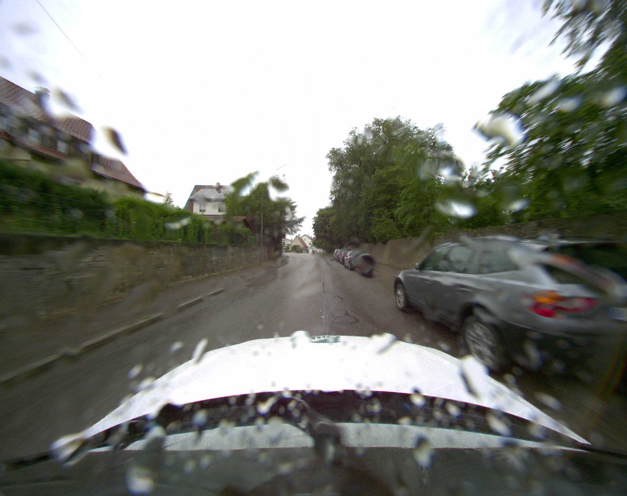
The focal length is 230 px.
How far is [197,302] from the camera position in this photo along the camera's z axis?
22.9ft

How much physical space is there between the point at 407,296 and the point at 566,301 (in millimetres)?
3157

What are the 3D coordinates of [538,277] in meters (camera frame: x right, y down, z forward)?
(2.26, 0.31, 2.40)

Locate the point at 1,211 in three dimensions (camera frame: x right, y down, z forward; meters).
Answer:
(-5.91, -0.65, 4.38)

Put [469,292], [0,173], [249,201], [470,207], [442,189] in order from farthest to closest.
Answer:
[249,201] > [442,189] > [470,207] > [0,173] > [469,292]

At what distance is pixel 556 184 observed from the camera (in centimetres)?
545

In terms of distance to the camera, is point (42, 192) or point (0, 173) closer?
point (0, 173)

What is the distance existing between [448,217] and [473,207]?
1324 millimetres

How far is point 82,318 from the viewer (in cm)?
510

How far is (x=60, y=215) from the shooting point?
6210 mm

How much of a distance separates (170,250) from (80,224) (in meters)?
2.78

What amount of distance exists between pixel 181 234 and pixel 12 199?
5046 millimetres

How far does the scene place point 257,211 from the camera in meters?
26.0

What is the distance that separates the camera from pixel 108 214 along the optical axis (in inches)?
297

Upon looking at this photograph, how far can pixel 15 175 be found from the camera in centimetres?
531

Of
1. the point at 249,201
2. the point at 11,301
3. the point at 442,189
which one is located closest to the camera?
the point at 11,301

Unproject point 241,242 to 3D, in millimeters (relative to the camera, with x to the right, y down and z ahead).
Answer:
(-5853, -317, 17998)

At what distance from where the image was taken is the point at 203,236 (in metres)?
12.3

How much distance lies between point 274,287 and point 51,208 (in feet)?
22.2

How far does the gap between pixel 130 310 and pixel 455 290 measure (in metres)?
7.17

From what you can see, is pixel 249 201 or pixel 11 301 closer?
pixel 11 301

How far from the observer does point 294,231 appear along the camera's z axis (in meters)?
54.7

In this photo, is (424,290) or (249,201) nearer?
(424,290)
